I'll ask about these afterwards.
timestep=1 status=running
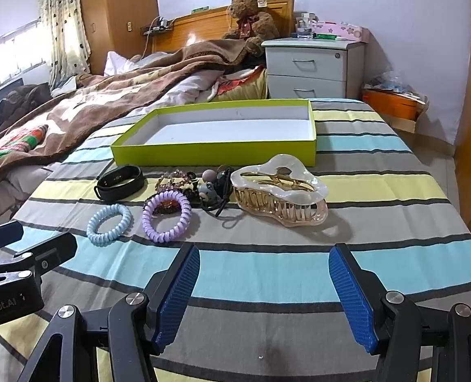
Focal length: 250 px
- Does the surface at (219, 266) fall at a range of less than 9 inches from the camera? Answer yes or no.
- yes
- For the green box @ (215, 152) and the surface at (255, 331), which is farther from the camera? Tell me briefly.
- Looks like the green box @ (215, 152).
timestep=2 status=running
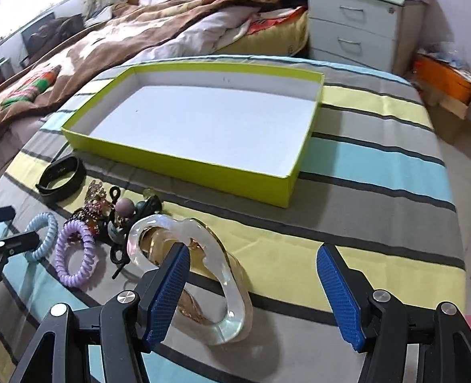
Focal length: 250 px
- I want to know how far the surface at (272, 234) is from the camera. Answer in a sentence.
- Its depth is about 6.3 inches.
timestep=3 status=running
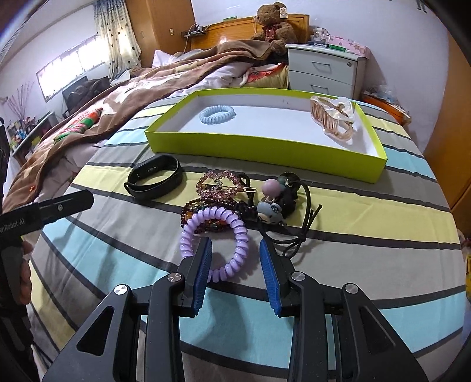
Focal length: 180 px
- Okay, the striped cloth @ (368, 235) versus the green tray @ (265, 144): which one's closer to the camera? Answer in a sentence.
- The striped cloth is closer.
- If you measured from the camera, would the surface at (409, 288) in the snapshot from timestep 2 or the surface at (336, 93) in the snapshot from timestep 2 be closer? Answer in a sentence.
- It's the surface at (409, 288) in the snapshot from timestep 2.
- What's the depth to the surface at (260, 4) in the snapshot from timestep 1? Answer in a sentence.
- It's 41.8 inches away.
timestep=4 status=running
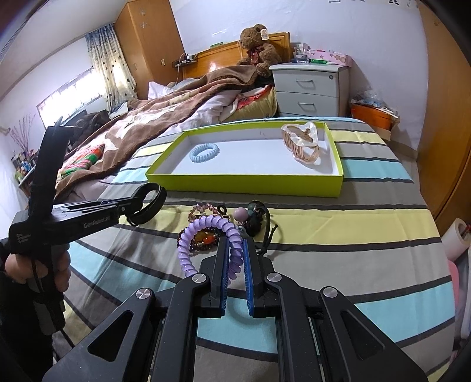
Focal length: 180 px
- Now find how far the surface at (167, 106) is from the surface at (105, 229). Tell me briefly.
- Close to 45.5 inches.
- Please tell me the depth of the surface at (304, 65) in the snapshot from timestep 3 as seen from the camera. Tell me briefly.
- 28.3 inches or so.
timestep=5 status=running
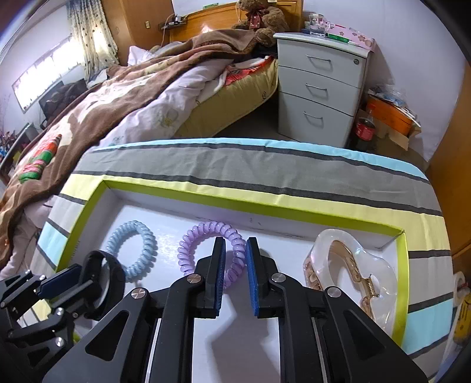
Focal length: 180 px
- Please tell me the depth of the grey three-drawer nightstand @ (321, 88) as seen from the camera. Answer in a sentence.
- The grey three-drawer nightstand @ (321, 88) sits about 23.7 inches away.
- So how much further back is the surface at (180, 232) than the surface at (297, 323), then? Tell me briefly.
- Approximately 3.7 inches.
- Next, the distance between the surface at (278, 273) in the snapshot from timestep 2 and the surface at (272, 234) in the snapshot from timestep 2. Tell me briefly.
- Best guess: 1.1 inches.
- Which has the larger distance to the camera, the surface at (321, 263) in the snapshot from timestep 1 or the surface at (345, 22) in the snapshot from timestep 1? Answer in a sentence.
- That would be the surface at (345, 22) in the snapshot from timestep 1.
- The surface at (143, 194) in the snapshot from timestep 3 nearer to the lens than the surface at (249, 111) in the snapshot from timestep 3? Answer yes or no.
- yes
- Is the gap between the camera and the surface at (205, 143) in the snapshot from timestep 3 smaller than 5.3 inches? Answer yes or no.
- no
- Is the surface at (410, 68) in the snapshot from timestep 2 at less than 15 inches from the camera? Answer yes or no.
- no
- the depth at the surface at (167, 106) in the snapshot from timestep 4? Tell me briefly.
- Close to 43.9 inches.
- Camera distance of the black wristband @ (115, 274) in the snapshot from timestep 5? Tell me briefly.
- Roughly 4.0 inches.
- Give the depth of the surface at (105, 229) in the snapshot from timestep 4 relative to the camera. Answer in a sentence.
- It's 9.4 inches away.
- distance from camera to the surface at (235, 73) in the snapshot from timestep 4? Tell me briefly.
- About 38.2 inches from the camera.
